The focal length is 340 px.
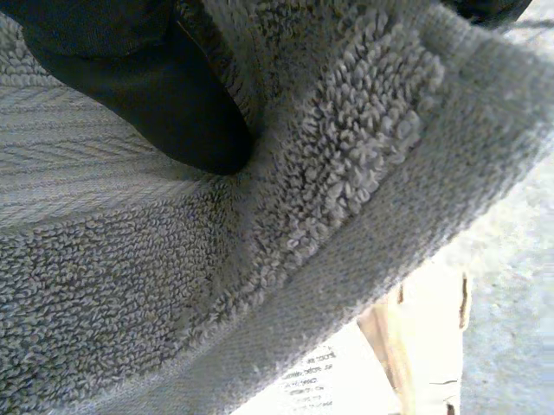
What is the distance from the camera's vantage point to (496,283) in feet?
1.796

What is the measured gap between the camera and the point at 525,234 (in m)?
0.505

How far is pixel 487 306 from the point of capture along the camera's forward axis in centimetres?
56.6

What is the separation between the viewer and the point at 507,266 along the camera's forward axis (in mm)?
532

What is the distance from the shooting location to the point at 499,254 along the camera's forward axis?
0.534 metres

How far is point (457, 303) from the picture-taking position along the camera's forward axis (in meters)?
0.310

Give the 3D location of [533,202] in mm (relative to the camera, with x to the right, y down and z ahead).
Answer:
(376, -3, 489)

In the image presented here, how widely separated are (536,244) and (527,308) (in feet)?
0.358

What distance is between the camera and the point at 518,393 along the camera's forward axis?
0.576 m

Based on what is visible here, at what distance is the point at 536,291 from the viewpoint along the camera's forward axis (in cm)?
51.8

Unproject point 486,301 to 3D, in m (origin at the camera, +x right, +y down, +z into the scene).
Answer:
(0.354, 0.162, 0.564)

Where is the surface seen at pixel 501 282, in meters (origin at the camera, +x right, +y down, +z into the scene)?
(0.365, 0.125, 0.543)

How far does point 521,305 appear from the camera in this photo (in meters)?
0.535
